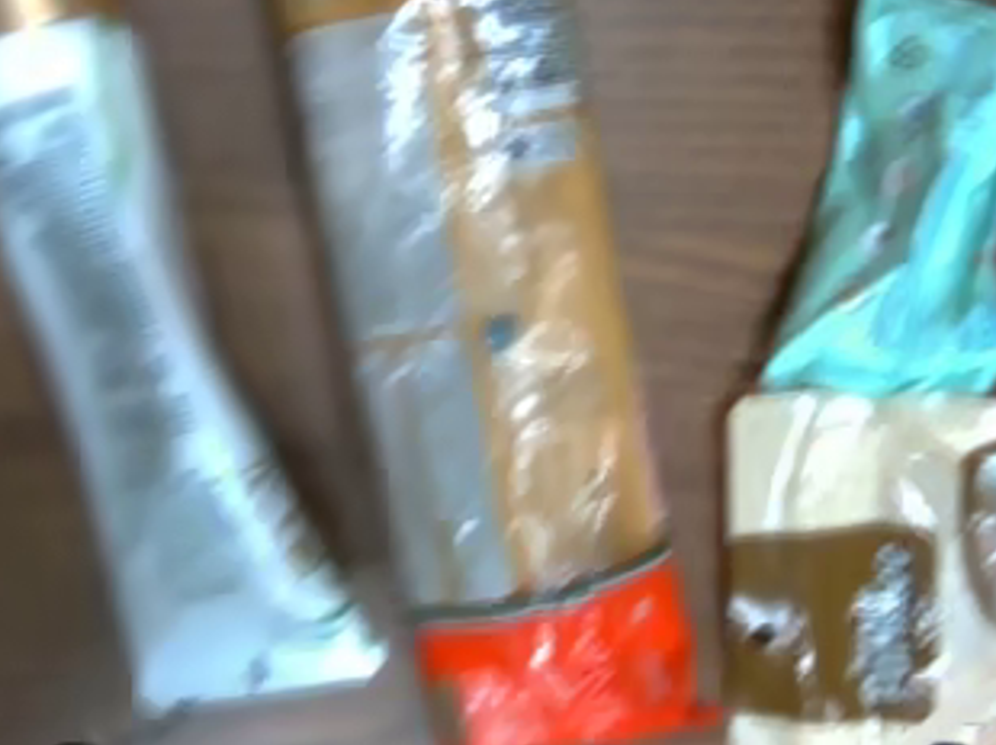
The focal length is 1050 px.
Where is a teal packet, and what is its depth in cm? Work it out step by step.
Position in the image: (901, 319)
Edges: (887, 392), (987, 7)
Size in the image = sqrt((987 - 887)^2 + (392 - 7)^2) = 398 px
Real size ≈ 11.8 cm
Depth = focal length * real size / size in the image = 1050 * 11.8 / 398 = 31.1 cm
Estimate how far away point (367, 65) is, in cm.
26.5
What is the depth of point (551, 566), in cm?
29.7
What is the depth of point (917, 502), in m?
0.333
